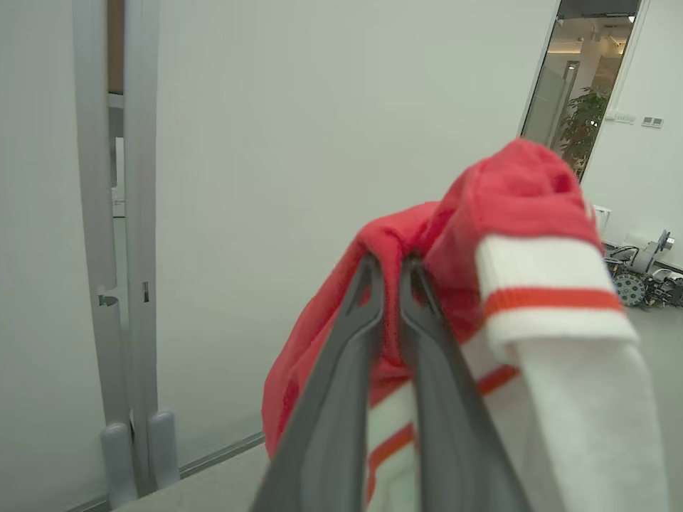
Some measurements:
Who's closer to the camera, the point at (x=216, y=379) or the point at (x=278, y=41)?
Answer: point at (x=278, y=41)
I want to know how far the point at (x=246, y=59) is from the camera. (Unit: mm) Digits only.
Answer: 501
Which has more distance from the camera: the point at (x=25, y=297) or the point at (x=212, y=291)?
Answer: point at (x=212, y=291)
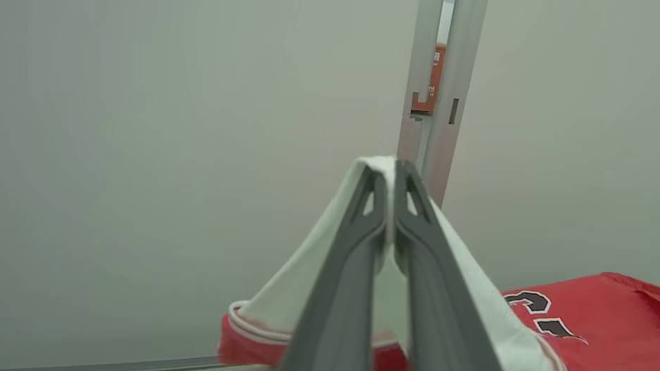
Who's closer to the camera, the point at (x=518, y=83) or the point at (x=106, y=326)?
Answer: point at (x=518, y=83)
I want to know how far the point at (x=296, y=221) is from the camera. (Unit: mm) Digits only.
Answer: 484
